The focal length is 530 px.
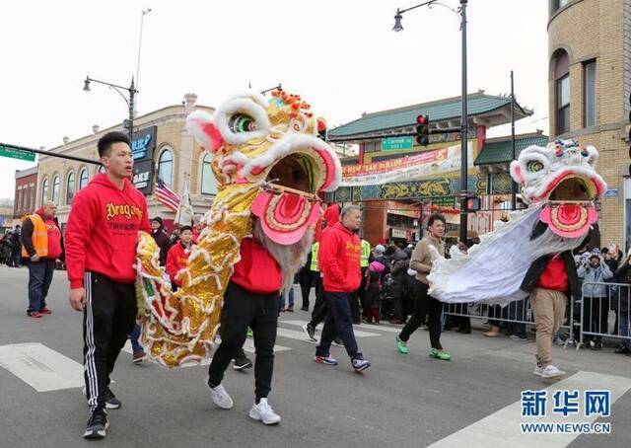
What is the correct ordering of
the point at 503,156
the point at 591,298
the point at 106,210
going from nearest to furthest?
the point at 106,210, the point at 591,298, the point at 503,156

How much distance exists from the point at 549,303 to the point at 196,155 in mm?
25128

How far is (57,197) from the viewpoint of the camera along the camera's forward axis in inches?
1622

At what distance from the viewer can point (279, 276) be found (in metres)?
3.91

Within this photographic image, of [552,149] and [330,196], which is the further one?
[330,196]

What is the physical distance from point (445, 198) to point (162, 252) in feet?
48.3

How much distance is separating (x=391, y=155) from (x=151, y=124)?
49.4ft

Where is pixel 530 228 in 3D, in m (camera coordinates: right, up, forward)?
(2.52, -0.05, 6.21)

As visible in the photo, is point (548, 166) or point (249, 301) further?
point (548, 166)

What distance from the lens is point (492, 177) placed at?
19.8 m

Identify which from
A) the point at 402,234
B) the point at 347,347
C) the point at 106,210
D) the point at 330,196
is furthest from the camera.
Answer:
the point at 402,234

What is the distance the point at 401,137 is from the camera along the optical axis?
48.6 feet

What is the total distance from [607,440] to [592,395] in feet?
3.67

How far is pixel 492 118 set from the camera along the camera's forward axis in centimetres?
2098

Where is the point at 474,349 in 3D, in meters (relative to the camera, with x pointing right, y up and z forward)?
(2.25, -1.77, 7.50)

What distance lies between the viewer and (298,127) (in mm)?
3932

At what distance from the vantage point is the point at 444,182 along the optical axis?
20688mm

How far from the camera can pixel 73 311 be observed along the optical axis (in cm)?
918

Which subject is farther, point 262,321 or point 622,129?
point 622,129

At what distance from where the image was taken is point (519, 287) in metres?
6.12

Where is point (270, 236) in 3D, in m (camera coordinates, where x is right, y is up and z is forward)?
(-0.32, -0.09, 3.73)

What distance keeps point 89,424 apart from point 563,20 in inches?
644

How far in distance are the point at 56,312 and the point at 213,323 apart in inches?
258
